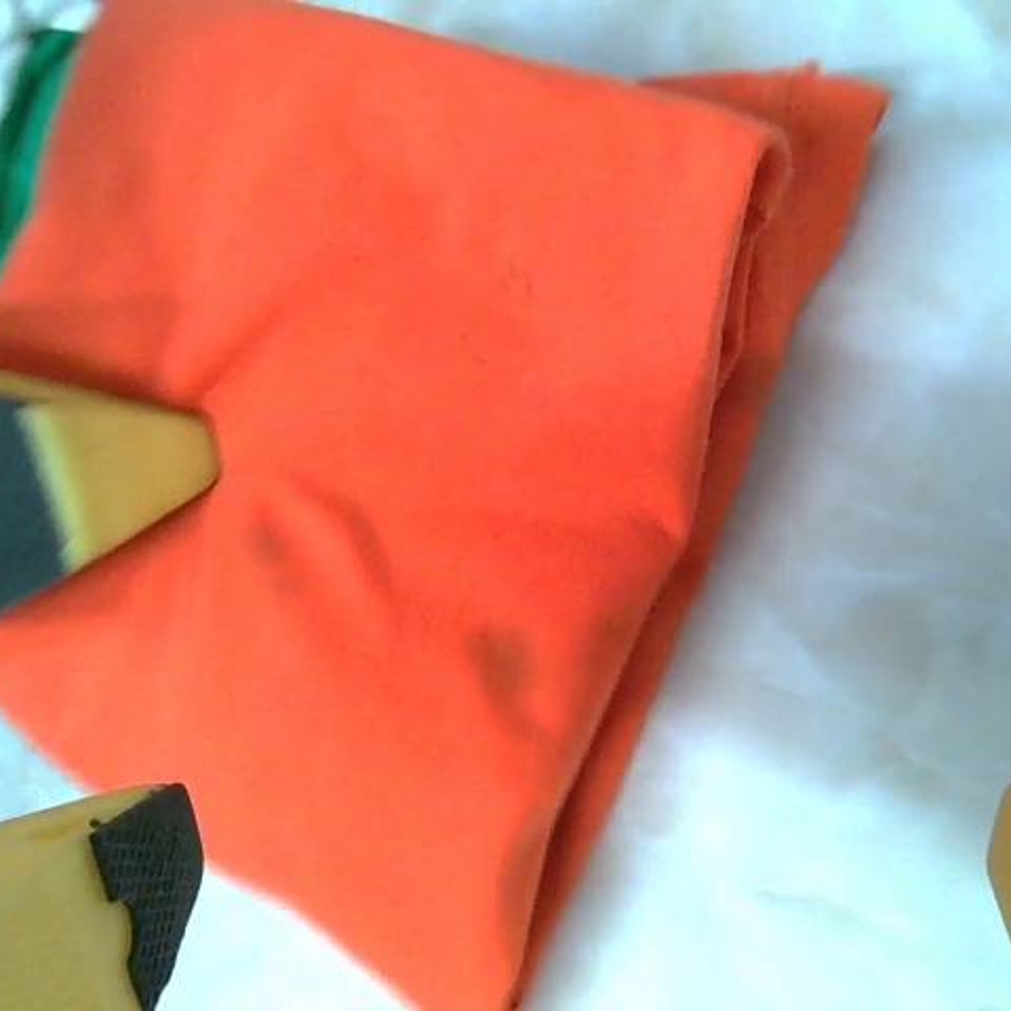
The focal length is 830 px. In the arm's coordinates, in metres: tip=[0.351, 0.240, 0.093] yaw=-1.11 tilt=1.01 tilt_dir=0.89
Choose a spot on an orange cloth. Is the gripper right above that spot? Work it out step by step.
Orange cloth: at (474, 295)
Spot straight below the gripper: (832, 850)
Error right in the picture ≈ -0.040 m
Error up in the picture ≈ 0.105 m
Picture right, in the arm's axes = (cos(yaw), sin(yaw)) = (cos(-1.11), sin(-1.11)) = (0.445, -0.896)
Picture up, in the arm's axes = (-sin(yaw), cos(yaw)) = (0.896, 0.445)
Move = error right × picture right + error up × picture up = -0.040 × (0.445, -0.896) + 0.105 × (0.896, 0.445) = (0.076, 0.083) m
Target = tip + move = (0.351, 0.240) + (0.076, 0.083) = (0.427, 0.323) m
Length of the move = √(0.076² + 0.083²) = 0.113 m
Lined up (within 0.02 m)? 0.113 ≥ 0.02, so no
